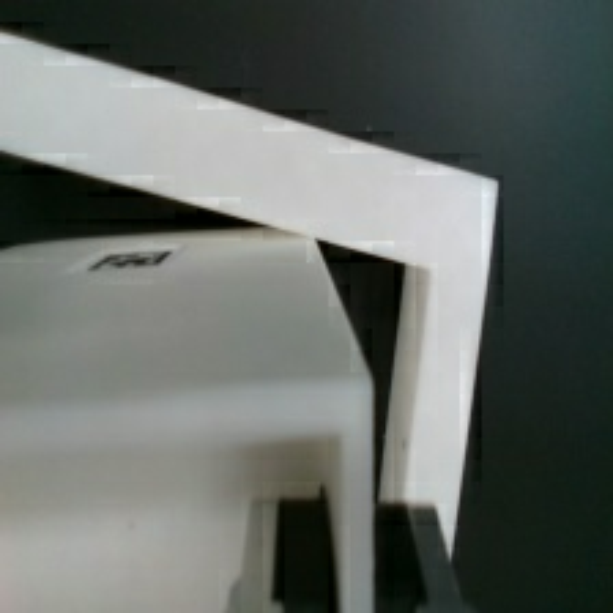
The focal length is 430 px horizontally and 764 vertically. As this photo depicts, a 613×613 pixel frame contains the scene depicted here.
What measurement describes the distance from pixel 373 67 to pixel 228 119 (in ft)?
0.205

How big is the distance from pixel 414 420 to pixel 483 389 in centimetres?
5.0

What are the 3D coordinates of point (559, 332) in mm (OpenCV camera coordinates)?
(107, 7, 186)

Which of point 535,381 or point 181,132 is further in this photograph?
point 535,381

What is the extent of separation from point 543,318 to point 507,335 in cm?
1.6

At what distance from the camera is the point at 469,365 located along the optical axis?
0.153 m

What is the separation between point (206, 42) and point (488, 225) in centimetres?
10.9

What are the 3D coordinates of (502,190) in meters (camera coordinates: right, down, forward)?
(0.079, -0.026, 0.178)

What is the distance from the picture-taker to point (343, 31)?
16.7 cm

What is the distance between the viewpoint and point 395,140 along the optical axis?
173 mm

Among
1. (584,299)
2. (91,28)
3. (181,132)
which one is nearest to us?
(181,132)

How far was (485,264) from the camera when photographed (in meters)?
0.150

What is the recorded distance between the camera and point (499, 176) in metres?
0.177

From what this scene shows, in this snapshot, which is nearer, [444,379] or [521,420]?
[444,379]

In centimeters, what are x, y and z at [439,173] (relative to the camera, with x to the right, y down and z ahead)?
(4.3, -2.4, 14.6)

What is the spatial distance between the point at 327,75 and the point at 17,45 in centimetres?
10.3

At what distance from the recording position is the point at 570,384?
7.44 inches

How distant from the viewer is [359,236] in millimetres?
146

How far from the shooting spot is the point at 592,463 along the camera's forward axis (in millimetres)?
193

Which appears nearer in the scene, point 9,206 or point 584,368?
point 9,206

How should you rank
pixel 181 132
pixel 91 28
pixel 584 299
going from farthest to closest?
pixel 584 299 → pixel 91 28 → pixel 181 132

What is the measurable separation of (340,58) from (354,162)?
0.121ft

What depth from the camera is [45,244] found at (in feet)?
0.548
